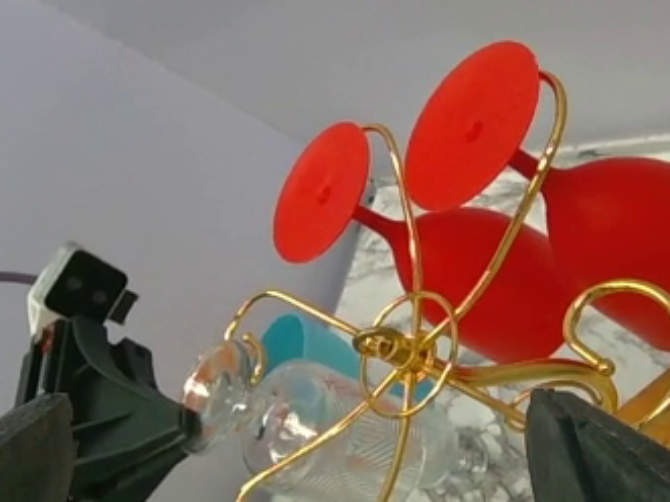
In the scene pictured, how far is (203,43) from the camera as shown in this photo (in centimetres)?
83.8

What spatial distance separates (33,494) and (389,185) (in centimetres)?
89.2

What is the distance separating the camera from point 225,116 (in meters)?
0.960

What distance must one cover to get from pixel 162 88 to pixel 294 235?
0.573 meters

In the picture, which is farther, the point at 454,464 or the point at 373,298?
the point at 373,298

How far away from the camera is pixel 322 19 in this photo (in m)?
0.716

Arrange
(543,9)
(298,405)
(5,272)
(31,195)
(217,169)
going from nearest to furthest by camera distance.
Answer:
1. (298,405)
2. (543,9)
3. (5,272)
4. (31,195)
5. (217,169)

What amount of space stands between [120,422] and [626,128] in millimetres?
528

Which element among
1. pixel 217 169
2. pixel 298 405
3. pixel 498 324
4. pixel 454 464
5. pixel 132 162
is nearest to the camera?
pixel 298 405

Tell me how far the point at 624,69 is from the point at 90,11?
21.14 inches

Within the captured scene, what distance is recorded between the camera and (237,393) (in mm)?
362

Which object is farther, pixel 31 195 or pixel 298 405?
pixel 31 195

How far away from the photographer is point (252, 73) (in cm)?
87.1

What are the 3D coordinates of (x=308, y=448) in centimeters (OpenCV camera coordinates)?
(-1.2, 9.0, 35.8)

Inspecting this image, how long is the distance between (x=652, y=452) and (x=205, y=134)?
0.876 metres

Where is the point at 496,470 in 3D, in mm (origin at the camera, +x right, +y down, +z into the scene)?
(142, 193, 683)

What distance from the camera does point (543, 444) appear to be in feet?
0.456

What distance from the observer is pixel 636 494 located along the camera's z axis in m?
0.096

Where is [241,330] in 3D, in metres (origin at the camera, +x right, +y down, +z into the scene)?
(-0.114, 0.098, 0.966)

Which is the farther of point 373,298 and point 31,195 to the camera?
point 373,298

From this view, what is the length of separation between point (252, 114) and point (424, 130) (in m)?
0.646

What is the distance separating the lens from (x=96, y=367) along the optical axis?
416 millimetres

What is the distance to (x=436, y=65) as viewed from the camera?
728 mm
